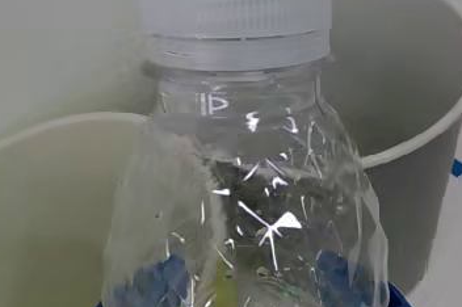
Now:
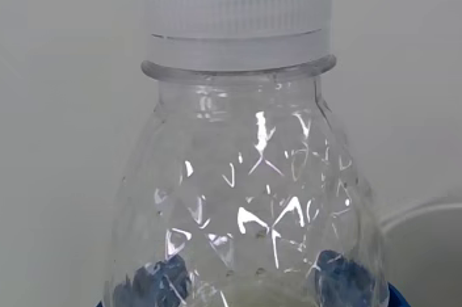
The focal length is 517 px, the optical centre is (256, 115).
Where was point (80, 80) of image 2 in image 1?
out of view
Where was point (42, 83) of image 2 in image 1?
out of view
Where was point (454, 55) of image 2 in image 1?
out of view
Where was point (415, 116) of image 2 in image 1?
out of view
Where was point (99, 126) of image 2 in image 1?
out of view
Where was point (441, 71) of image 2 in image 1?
out of view
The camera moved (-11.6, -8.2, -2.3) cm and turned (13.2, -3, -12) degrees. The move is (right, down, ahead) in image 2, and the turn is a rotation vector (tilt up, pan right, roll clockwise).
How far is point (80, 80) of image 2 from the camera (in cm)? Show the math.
In image 1: out of view, so can't triangulate
Depth by eye: about 26.8 cm
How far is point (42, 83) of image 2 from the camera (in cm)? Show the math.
In image 1: out of view, so can't triangulate
Depth by eye: about 25.9 cm
